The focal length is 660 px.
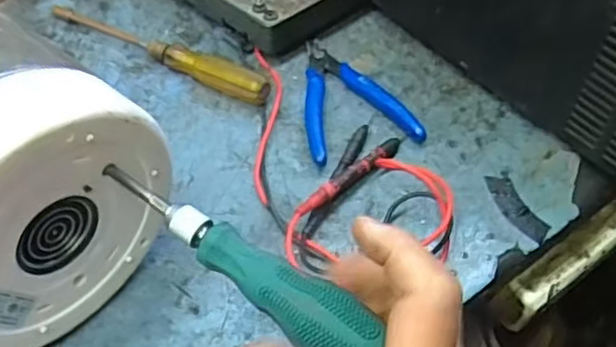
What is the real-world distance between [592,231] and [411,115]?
0.147m

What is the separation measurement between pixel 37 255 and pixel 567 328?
39.27 inches

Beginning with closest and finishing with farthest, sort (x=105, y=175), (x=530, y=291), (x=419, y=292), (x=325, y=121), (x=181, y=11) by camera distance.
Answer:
(x=419, y=292) → (x=105, y=175) → (x=530, y=291) → (x=325, y=121) → (x=181, y=11)

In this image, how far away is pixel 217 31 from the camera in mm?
539

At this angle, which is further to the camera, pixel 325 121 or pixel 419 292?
pixel 325 121

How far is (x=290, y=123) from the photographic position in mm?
476

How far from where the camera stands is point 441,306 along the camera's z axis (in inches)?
9.44

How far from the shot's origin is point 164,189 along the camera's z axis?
0.366 metres

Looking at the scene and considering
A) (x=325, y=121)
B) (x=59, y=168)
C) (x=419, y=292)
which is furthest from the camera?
(x=325, y=121)

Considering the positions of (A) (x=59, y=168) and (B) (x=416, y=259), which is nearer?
(B) (x=416, y=259)

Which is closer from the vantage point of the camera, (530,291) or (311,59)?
(530,291)

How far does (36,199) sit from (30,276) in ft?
0.156

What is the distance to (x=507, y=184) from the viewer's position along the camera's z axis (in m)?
0.439

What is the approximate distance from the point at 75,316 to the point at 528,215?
28.2 centimetres

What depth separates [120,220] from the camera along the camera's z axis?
0.357 meters

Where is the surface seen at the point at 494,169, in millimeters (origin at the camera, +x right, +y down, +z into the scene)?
(127, -3, 448)

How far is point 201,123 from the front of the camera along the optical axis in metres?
0.474

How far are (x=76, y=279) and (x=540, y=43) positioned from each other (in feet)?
1.043

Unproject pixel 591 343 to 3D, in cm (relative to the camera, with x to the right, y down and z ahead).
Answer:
(48.3, 29.1, 112.2)

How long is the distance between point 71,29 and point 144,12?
0.061 m

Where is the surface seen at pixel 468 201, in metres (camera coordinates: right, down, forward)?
(0.105, 0.018, 0.433)

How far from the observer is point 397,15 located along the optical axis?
1.732ft

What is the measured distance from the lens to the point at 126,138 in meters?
0.320
